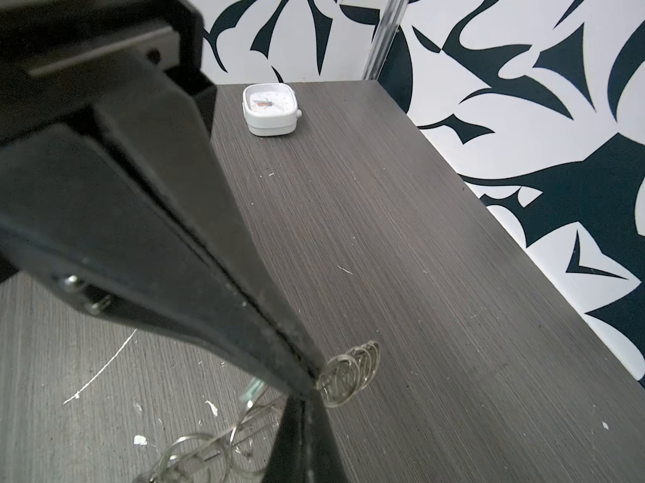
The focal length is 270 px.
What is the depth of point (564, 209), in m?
0.440
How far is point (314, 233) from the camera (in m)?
0.393
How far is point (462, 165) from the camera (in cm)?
57.0
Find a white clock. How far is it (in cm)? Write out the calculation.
Position in the image: (271, 113)
Endpoints: (243, 111), (297, 107)
Size in pixels = √((297 - 243)² + (111 - 107)²) = 54 px
Actual size ≈ 9.2 cm
Depth = focal length · actual size / size in pixels = 270 · 9.2 / 54 = 46.0 cm
